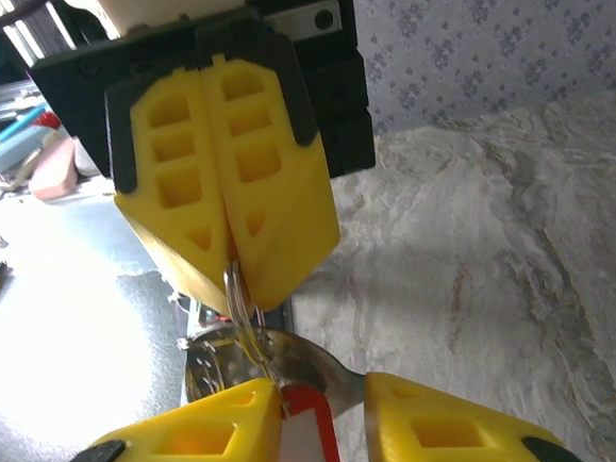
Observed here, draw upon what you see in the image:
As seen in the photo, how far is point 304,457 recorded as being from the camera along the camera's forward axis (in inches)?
3.55

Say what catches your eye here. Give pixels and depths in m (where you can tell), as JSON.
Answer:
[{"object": "key ring", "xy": [237, 300]}, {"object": "red key", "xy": [304, 456], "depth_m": 0.090}]

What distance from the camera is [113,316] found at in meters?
0.54

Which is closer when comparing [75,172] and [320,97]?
[320,97]

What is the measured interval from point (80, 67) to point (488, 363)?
43.0 centimetres

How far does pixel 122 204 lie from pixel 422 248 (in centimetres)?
48.2

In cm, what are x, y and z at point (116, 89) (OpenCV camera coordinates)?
(-5.1, -3.7, 11.1)

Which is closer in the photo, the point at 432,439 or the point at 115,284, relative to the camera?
the point at 432,439

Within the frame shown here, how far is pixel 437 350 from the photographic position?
17.23 inches

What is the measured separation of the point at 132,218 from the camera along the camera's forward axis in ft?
0.31

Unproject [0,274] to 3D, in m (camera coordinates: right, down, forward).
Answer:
(-0.462, 0.065, 0.630)

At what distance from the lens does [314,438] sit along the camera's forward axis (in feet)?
0.30

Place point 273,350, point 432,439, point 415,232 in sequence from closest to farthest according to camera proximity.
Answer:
point 432,439, point 273,350, point 415,232

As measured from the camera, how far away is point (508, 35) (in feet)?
2.24

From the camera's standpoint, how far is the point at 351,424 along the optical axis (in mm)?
401

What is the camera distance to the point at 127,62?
12.6 cm

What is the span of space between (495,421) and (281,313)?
1.452ft

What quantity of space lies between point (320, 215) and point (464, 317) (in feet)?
1.35
